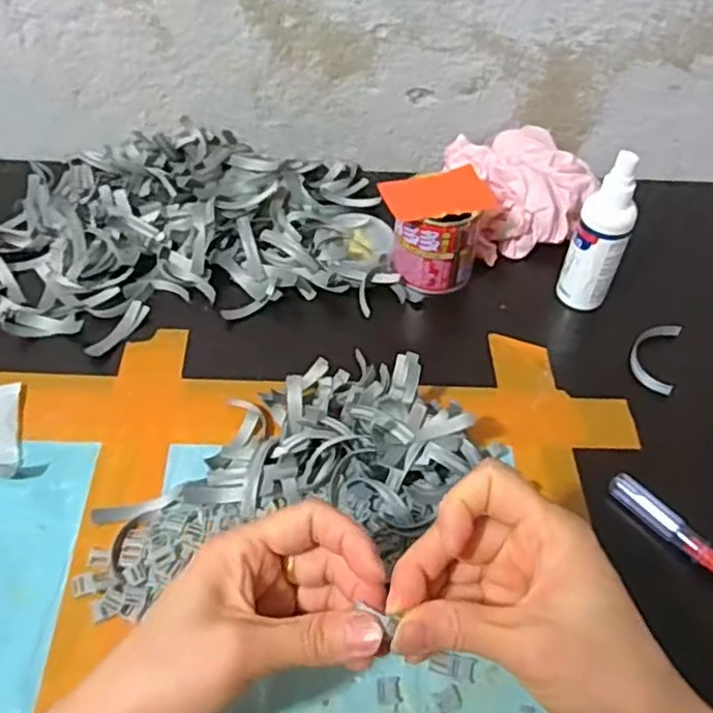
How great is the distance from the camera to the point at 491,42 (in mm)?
579

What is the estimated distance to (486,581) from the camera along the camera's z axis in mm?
319

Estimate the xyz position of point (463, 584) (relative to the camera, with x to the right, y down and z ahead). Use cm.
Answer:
(5.0, 10.5, 31.8)

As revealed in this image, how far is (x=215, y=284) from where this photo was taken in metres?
0.547

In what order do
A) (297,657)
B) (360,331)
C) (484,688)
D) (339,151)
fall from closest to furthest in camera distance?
(297,657) < (484,688) < (360,331) < (339,151)

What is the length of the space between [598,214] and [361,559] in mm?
318

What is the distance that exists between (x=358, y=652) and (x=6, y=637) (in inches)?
8.05

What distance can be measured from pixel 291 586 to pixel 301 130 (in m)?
0.445

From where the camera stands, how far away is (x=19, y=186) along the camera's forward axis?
2.059ft

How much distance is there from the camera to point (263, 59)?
592 mm

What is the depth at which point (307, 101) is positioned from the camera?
24.44 inches

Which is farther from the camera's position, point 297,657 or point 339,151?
point 339,151

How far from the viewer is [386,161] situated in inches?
26.00

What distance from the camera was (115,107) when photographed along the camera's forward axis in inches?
24.56

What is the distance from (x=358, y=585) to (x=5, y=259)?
0.411 metres

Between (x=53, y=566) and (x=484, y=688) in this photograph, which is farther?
(x=53, y=566)

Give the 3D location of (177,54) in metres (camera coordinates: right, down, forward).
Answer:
(-0.146, -0.250, 0.591)

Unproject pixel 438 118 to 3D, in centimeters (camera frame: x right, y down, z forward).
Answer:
(7.5, -21.5, 62.8)

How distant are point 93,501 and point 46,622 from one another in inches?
2.85

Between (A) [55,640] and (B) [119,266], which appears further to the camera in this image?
(B) [119,266]

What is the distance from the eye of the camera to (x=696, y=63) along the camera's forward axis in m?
0.590

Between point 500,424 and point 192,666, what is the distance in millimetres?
266

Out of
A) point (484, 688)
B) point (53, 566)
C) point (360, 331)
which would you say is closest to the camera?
point (484, 688)
